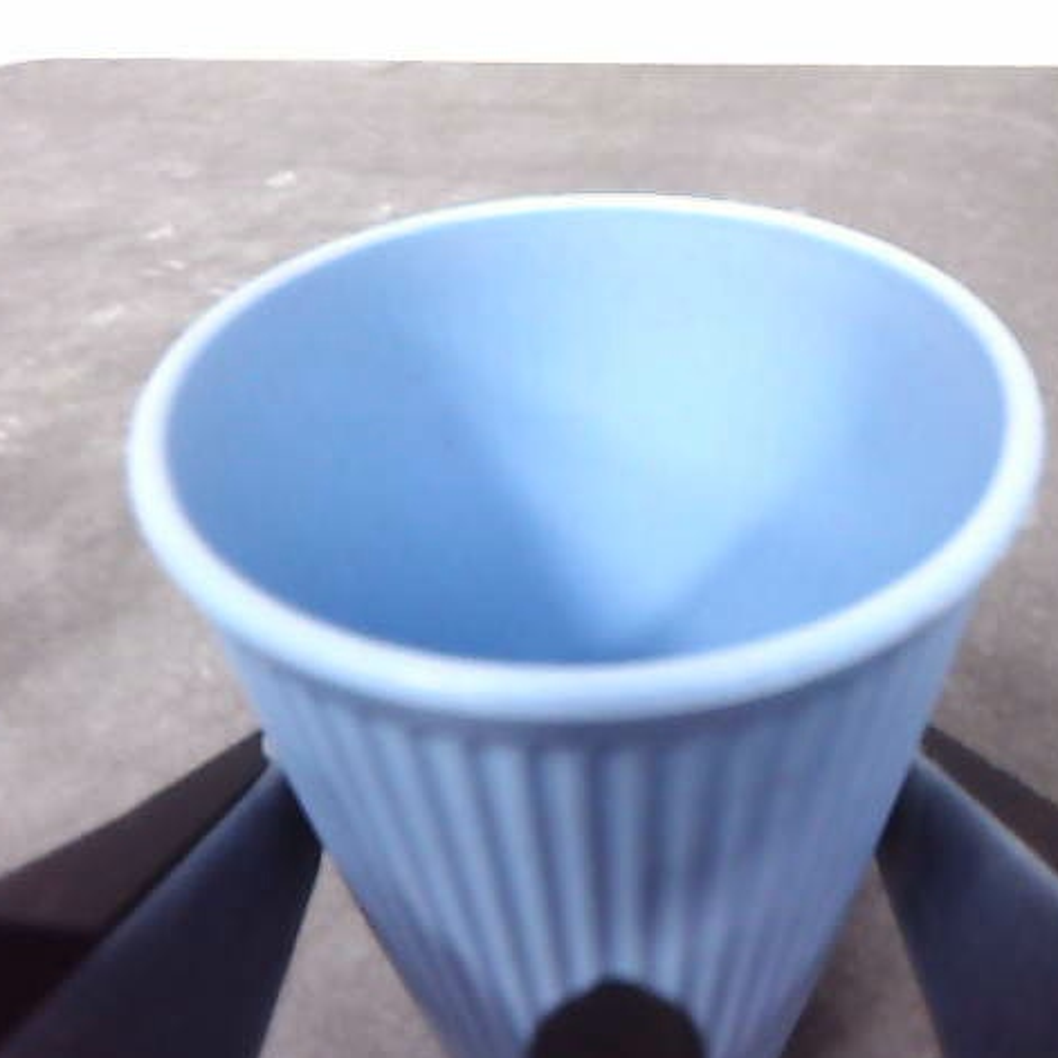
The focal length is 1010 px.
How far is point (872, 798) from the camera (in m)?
0.083
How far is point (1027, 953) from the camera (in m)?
0.091
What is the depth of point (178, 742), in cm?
22.2
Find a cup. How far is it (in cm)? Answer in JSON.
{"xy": [587, 520], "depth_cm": 13.4}
